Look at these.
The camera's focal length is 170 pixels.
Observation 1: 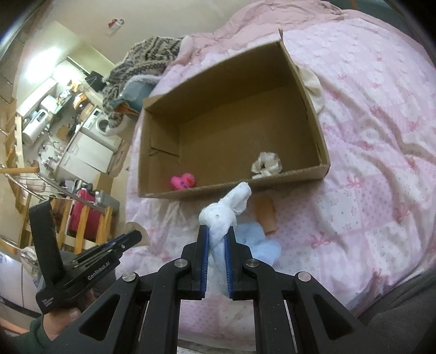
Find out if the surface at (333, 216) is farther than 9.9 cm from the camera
Yes
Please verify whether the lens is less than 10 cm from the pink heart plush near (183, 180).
No
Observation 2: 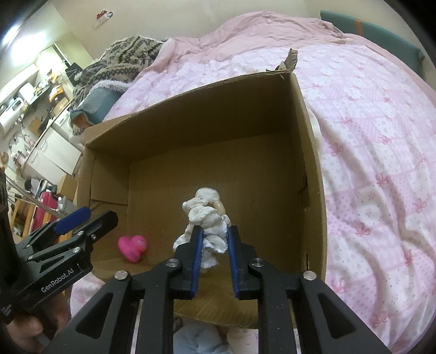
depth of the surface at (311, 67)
34.0 cm
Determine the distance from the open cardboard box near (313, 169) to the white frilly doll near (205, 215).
7.6 cm
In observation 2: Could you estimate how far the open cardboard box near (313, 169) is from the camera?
8.9 cm
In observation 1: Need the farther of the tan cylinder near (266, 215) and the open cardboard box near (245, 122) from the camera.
The open cardboard box
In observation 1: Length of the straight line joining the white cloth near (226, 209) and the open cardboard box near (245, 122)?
20.7 cm
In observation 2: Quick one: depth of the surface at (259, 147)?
20.0 cm
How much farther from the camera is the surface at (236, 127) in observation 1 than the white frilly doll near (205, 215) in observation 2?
17.8 cm
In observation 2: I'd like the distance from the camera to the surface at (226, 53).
66.9 cm
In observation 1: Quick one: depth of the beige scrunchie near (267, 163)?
21.4 cm
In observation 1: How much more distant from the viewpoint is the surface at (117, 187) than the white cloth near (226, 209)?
168.6 cm
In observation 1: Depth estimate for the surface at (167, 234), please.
30.9 cm
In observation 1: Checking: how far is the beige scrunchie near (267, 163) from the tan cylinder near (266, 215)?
7.0 cm
